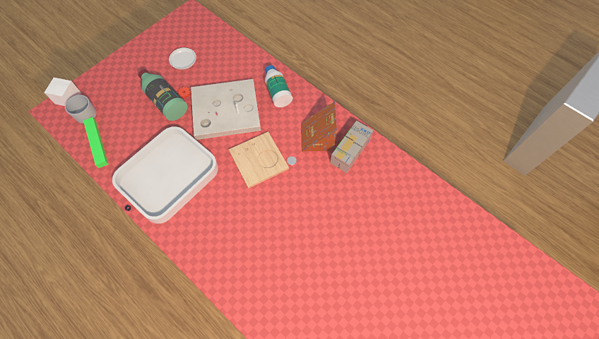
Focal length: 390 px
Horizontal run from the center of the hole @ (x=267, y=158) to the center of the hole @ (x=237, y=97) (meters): 0.21
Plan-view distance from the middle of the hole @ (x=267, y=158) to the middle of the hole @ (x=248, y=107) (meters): 0.16
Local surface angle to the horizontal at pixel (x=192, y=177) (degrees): 0
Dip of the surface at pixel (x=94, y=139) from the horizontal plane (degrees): 1
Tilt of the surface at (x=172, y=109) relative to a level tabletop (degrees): 89
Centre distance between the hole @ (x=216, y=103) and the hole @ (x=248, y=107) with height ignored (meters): 0.09
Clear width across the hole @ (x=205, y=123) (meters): 0.03
